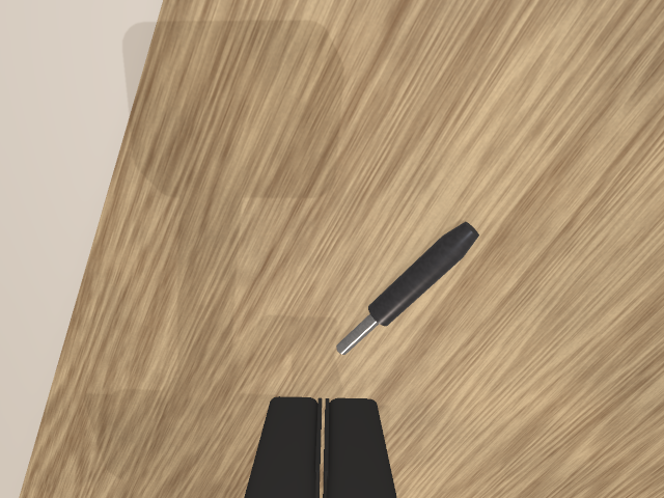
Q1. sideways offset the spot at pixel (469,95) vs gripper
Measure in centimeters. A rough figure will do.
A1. right by 3

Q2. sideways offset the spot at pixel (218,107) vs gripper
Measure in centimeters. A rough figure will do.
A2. left by 3

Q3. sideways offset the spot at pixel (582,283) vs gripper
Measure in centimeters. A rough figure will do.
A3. right by 7

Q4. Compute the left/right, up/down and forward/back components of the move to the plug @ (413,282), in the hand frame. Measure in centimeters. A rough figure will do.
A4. right by 2, up by 1, forward by 4

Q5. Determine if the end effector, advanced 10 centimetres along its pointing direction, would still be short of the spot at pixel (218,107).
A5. No

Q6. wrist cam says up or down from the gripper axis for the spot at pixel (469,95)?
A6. up

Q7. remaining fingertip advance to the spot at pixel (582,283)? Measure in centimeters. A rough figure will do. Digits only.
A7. 5

